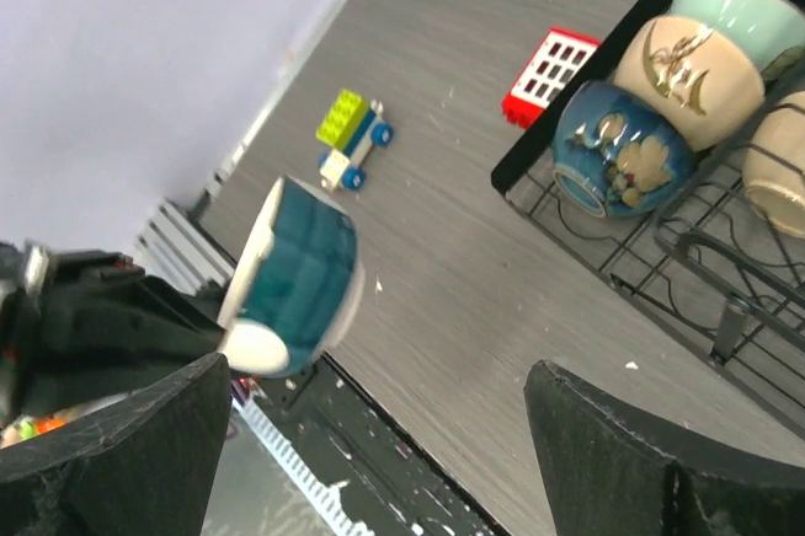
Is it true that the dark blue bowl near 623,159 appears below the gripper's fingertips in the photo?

No.

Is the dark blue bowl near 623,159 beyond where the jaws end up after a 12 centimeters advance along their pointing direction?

Yes.

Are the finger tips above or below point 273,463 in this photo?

Above.

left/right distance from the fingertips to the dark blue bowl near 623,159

18.2 centimeters right.

